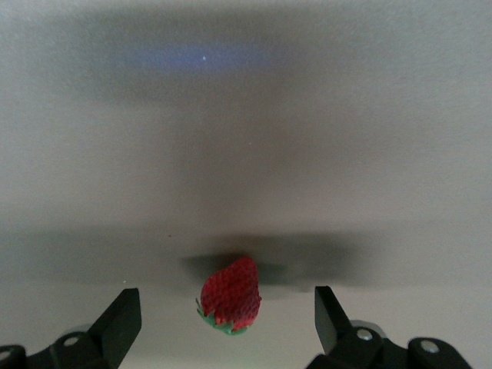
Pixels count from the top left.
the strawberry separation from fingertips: 16 mm
